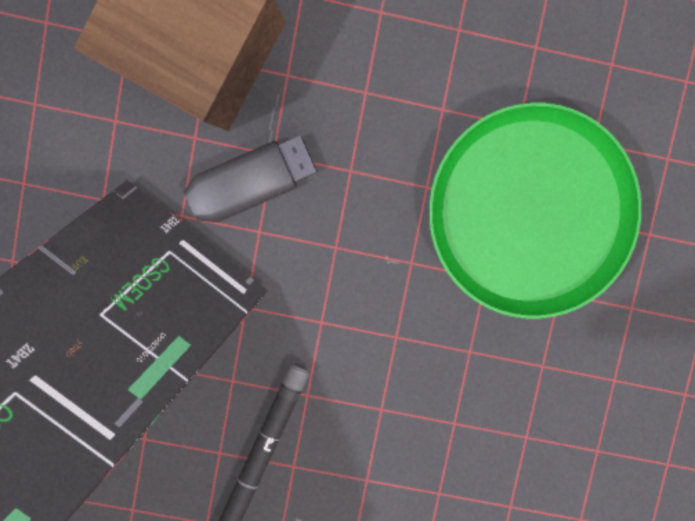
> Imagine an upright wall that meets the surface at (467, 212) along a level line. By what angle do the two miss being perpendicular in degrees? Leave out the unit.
0
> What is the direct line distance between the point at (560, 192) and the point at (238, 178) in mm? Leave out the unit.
118
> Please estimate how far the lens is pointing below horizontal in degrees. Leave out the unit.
85
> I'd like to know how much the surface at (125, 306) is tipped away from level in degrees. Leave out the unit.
53
